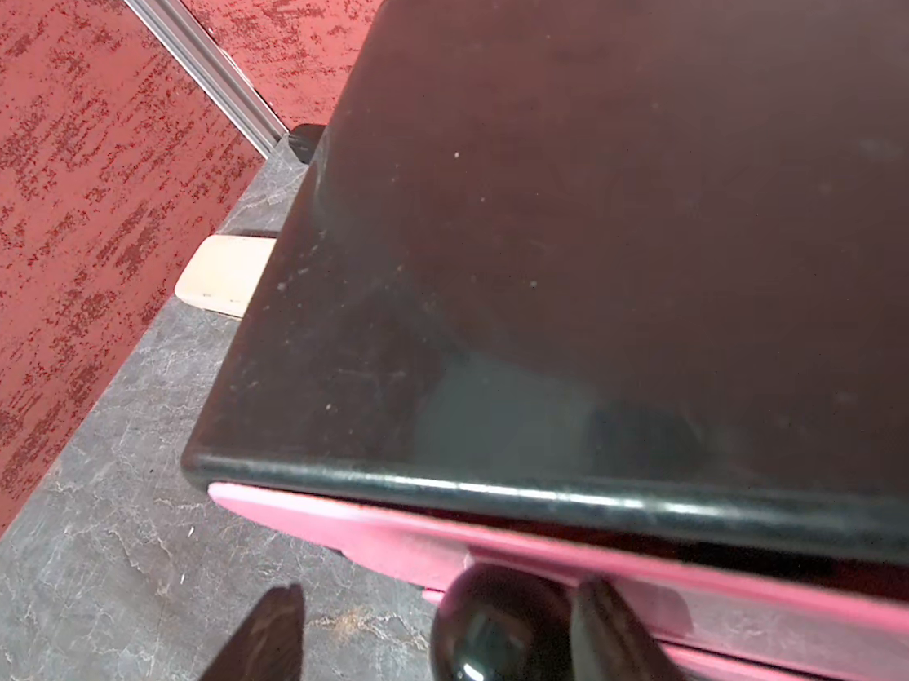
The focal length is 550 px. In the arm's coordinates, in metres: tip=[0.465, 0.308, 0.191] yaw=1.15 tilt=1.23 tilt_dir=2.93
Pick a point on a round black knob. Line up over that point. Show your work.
Round black knob: at (502, 619)
Spot straight below the gripper: (454, 629)
Offset right in the picture ≈ 0.009 m
Offset up in the picture ≈ 0.002 m
Picture right, in the arm's axes = (cos(yaw), sin(yaw)) = (cos(1.15), sin(1.15)) = (0.408, 0.913)
Picture up, in the arm's axes = (-sin(yaw), cos(yaw)) = (-0.913, 0.408)
Move = offset right · picture right + offset up · picture up = 0.009 · (0.408, 0.913) + 0.002 · (-0.913, 0.408) = (0.002, 0.009) m
Goal = tip + move = (0.465, 0.308) + (0.002, 0.009) = (0.467, 0.317) m
Length of the move = √(0.002² + 0.009²) = 0.009 m
Lined up to begin with (within 0.02 m)? 0.009 < 0.02, so yes
